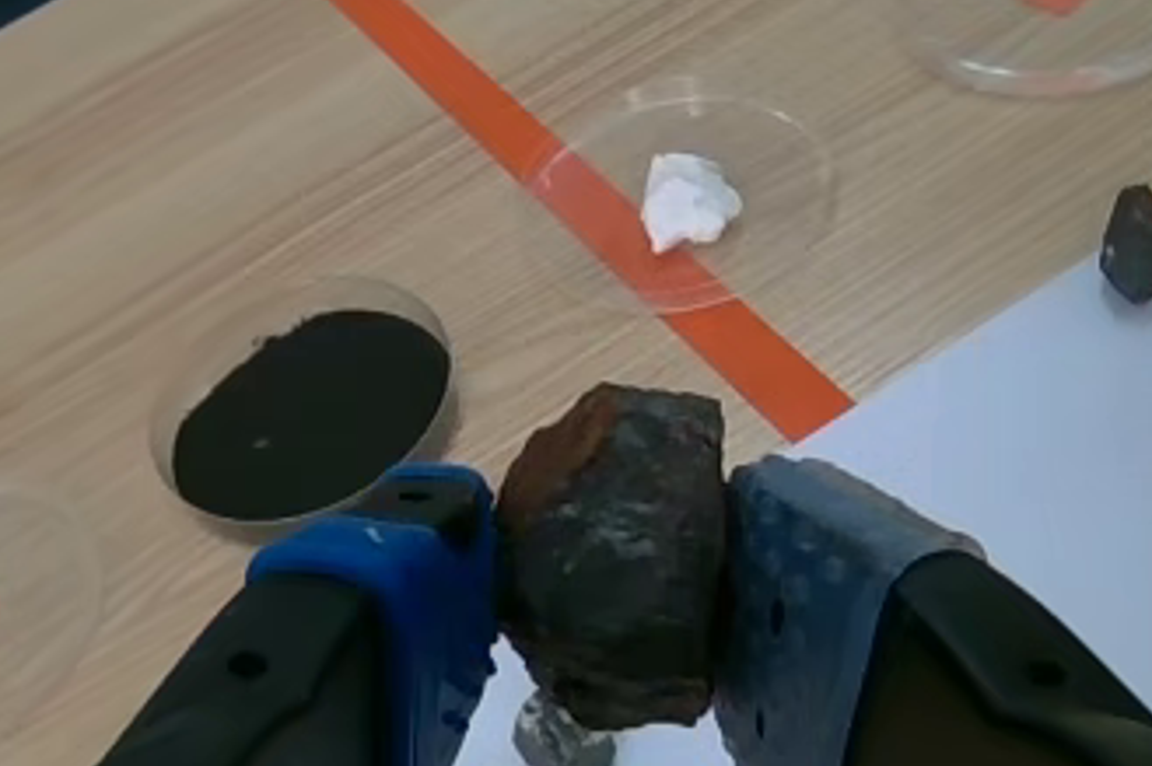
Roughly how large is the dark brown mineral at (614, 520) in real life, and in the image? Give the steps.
Real size ≈ 3.6 cm
Opposite edges: (614, 386), (614, 729)
Apparent size = 729 − 386 = 343 px
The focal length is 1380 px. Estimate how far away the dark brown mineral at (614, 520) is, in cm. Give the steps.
Depth = focal length × real size / apparent size = 1380 × 3.6 / 343 = 14.5 cm
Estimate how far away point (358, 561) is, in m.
0.117
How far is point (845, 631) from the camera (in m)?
0.118
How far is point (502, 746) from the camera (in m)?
0.313
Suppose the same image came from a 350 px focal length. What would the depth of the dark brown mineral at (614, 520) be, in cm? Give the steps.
Depth = focal length × real size / apparent size = 350 × 3.6 / 343 = 3.7 cm
